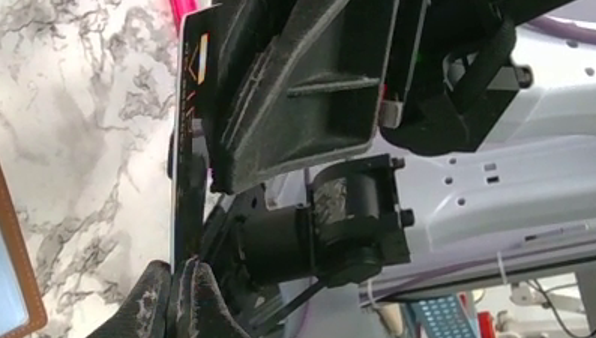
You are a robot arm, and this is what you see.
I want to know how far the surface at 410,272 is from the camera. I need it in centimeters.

86.6 centimeters

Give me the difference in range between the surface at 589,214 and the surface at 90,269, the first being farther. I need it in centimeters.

9.8 centimeters

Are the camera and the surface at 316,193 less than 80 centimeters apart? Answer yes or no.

yes

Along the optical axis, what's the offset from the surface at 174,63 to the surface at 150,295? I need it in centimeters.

-42.7 centimeters

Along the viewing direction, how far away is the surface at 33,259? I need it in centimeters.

32.5 centimeters

